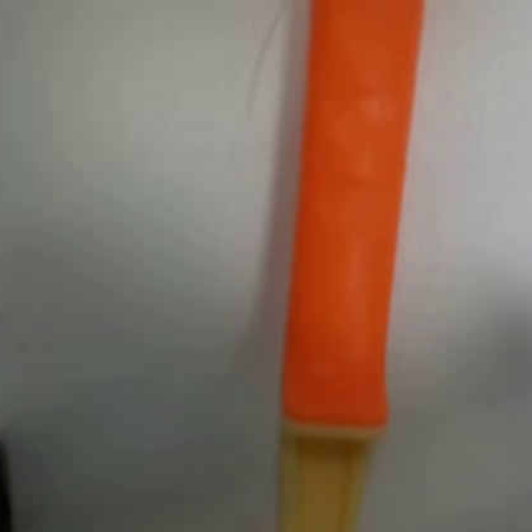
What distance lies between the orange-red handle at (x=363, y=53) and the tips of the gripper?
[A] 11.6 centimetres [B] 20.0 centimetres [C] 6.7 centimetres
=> C
